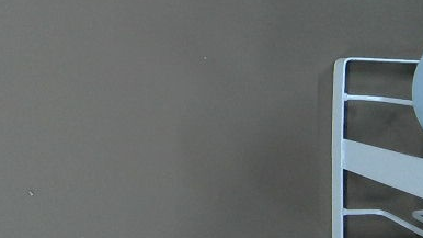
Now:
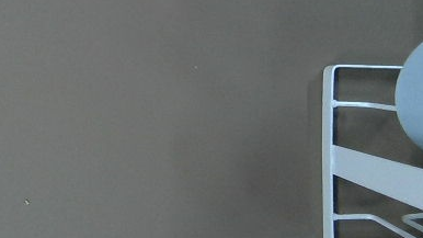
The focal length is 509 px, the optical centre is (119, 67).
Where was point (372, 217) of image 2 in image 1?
[382, 213]
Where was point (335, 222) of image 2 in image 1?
[345, 217]
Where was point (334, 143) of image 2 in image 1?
[345, 136]
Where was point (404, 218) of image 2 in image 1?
[415, 214]
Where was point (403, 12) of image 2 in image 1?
[417, 4]
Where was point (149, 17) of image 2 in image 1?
[157, 5]
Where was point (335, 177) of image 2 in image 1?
[345, 171]
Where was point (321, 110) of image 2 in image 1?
[332, 103]
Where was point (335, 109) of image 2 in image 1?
[346, 102]
